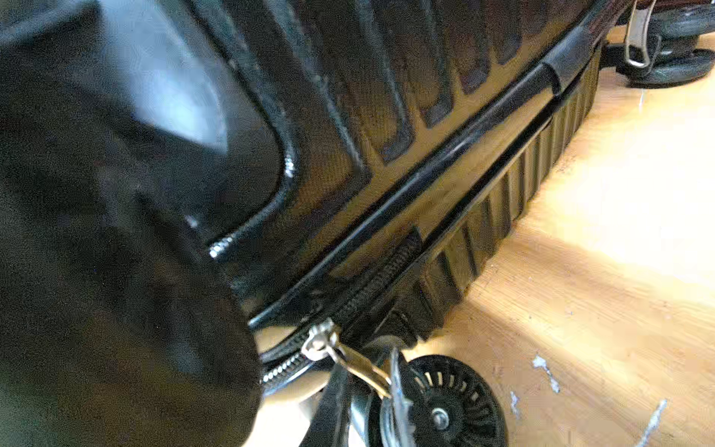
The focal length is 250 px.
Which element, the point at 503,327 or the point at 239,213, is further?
the point at 503,327

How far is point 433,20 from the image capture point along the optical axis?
7.7 cm

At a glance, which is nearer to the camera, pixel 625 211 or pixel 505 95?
pixel 505 95

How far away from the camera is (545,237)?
18.4cm

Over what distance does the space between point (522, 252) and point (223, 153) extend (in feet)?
0.652

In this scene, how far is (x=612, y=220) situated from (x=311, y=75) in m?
0.219

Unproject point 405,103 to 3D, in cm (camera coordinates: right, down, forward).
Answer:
(1.6, -3.7, 8.3)

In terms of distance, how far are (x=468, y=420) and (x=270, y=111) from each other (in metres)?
0.154

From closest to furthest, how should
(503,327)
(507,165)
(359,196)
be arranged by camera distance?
1. (359,196)
2. (507,165)
3. (503,327)

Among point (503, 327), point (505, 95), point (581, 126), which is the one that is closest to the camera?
point (505, 95)

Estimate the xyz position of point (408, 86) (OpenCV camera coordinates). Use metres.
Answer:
(0.016, -0.041, 0.081)

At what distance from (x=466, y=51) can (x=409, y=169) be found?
0.043 metres

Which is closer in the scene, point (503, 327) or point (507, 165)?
point (507, 165)

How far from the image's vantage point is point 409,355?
0.171 metres

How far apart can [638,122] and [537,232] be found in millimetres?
138

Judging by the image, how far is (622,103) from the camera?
9.15 inches

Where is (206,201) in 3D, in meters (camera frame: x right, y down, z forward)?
(-0.037, -0.005, 0.063)

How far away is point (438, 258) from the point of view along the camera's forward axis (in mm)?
130

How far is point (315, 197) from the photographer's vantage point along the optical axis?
0.076m

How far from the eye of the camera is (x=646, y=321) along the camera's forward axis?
0.132 m

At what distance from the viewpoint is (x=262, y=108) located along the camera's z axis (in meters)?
0.060

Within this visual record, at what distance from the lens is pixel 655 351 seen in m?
0.123
